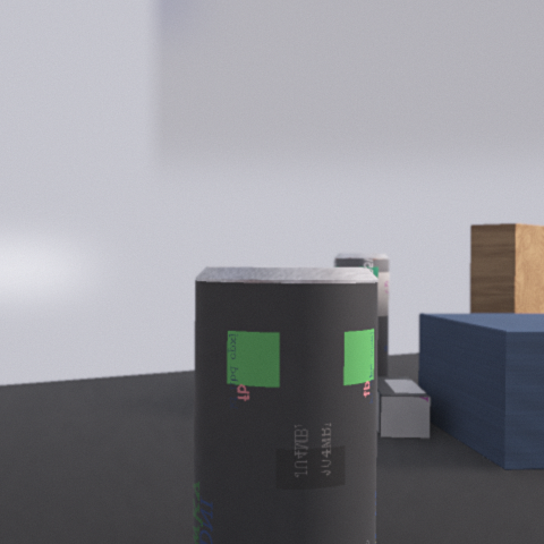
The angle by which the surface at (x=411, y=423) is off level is 90 degrees.
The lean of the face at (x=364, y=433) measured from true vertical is 0 degrees.
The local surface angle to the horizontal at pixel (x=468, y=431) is 90 degrees.
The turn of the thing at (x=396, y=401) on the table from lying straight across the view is 89 degrees.
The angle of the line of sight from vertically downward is 89 degrees.
